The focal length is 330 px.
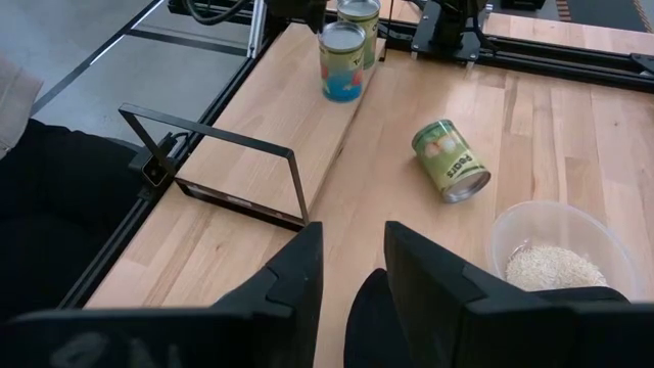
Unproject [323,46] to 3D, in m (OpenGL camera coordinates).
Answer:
(-0.003, 0.191, -0.459)

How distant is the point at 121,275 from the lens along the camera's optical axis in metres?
0.431

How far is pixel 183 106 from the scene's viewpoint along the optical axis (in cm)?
175.6

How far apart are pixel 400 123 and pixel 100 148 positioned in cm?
55.5

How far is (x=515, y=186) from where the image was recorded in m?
0.481

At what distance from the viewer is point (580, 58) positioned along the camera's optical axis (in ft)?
2.012

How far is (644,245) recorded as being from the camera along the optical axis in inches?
16.69

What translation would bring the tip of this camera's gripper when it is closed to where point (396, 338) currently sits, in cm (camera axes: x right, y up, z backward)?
(5.4, -12.2, -18.9)

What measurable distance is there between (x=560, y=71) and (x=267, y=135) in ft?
1.785

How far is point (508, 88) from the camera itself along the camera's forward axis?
59.6cm

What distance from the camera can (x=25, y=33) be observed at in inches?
87.47

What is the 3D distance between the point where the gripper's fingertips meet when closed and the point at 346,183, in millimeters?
388

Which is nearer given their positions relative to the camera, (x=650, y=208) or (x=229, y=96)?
(x=650, y=208)

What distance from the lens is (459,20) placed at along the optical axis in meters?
0.592

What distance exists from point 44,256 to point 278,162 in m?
0.432

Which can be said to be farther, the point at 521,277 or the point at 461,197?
the point at 461,197

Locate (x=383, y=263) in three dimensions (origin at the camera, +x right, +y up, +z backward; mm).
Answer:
(75, -102, -426)

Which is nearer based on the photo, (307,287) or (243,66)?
(307,287)

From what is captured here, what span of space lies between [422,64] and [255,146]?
1.514 ft

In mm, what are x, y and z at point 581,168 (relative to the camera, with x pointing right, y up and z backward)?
(388, 23, -495)

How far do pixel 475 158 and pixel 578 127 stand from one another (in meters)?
0.257

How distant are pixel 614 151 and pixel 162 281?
2.253 feet

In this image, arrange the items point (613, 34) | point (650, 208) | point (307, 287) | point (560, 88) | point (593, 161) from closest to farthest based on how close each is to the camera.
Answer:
point (307, 287) → point (650, 208) → point (593, 161) → point (560, 88) → point (613, 34)

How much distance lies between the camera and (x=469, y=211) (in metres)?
0.462

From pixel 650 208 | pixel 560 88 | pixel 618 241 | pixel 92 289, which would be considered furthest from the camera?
pixel 560 88

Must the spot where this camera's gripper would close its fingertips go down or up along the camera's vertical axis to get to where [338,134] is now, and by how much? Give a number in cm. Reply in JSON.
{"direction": "up", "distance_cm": 9.1}

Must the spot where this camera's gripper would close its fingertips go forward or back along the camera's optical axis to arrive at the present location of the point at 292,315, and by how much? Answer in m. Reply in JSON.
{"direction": "back", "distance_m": 0.055}
